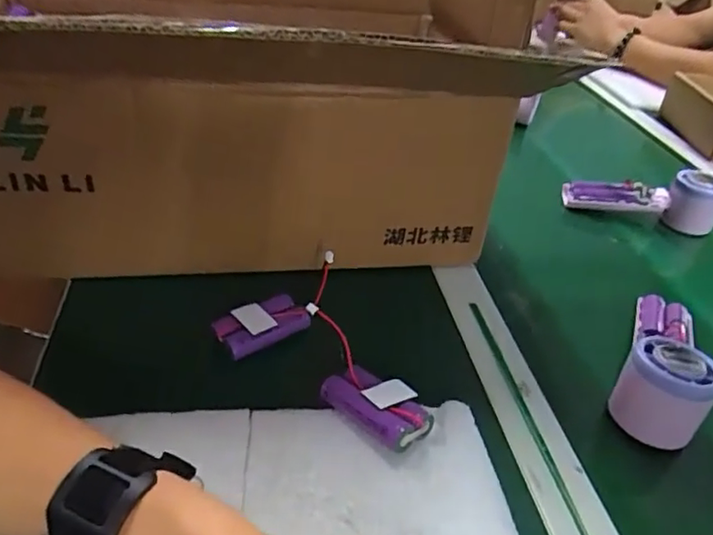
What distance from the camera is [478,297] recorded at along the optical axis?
19.65 inches

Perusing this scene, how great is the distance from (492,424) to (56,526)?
0.829ft

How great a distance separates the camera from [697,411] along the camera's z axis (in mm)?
374

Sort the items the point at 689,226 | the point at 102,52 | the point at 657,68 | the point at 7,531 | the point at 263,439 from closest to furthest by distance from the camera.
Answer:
the point at 7,531
the point at 263,439
the point at 102,52
the point at 689,226
the point at 657,68

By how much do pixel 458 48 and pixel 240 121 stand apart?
14.9 centimetres

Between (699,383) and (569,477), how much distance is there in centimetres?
10.2

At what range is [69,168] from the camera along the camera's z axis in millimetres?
401

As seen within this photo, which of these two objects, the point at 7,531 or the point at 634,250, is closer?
the point at 7,531

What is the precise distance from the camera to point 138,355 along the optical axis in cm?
48.7

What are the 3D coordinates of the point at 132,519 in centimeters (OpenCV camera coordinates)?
(-9.1, 10.2, 23.9)

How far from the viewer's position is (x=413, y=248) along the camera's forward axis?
0.506 metres

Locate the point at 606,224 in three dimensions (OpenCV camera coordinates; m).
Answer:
(0.286, -0.049, 0.670)

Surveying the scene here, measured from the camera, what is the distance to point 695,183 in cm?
62.9

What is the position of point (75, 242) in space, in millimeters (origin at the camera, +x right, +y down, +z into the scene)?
(-205, -18, 431)

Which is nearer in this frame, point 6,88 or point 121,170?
point 6,88

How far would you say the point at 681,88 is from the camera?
985mm

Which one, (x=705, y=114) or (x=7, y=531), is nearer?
(x=7, y=531)

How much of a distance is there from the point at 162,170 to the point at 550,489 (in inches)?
12.64

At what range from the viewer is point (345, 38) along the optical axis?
303mm

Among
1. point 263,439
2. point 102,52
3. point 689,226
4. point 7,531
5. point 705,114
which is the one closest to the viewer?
point 7,531

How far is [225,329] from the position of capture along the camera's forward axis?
415mm

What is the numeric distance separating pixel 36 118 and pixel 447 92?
27.5 centimetres

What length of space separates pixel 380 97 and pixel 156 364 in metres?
0.283
